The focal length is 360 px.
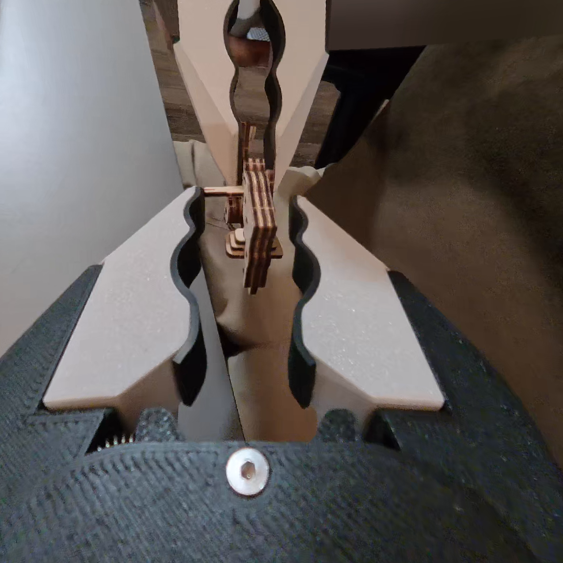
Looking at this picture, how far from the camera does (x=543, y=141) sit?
19.3cm

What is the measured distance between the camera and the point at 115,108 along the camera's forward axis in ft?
0.732

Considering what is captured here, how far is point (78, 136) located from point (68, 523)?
22.0 centimetres

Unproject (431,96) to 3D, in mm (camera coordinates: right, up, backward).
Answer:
(109, 137, -252)

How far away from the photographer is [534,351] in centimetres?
20.2

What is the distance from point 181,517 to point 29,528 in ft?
0.062

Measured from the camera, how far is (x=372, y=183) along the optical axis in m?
0.285

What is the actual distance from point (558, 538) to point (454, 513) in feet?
0.049

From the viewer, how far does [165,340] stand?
0.075 m

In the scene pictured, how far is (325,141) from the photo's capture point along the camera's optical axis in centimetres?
45.6

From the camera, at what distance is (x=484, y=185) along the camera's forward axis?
22.3 centimetres

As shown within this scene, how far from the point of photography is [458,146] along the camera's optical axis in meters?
0.236

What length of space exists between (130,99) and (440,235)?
23.4cm

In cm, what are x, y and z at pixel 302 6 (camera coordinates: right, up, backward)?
(0.9, 11.8, -13.6)

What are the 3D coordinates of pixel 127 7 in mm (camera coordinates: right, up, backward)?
(-139, 247, -276)

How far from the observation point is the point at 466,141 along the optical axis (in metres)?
0.231
